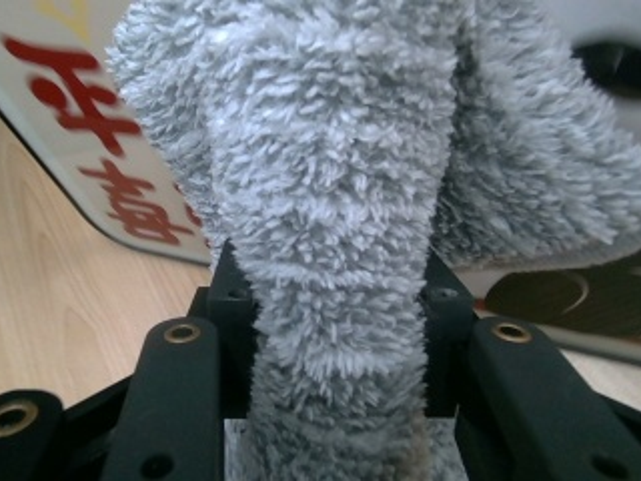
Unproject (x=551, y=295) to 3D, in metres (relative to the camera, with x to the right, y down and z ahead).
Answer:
(0.081, 0.019, 0.160)

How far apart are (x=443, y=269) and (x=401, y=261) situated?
18 mm

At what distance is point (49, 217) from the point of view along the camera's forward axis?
0.270m

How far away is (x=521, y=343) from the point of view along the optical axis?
7.3 cm

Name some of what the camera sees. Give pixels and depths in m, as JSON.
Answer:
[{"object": "cloth", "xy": [333, 169], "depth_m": 0.068}, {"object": "board", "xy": [65, 103], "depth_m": 0.155}]

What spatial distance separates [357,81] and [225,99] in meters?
0.022

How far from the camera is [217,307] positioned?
7.4 cm

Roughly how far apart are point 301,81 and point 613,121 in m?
0.057

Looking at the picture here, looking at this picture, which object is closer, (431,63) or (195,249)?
(431,63)

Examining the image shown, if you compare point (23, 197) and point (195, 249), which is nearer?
point (195, 249)

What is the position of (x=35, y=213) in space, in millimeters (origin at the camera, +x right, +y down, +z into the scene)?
(-190, -18, 274)

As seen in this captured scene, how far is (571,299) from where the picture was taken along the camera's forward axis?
15.8 centimetres

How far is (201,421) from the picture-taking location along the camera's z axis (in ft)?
0.172

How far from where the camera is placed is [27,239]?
0.269 meters

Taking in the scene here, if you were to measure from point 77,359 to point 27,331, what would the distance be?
0.141 ft

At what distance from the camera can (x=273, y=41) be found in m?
0.066

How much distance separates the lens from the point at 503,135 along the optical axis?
83 millimetres
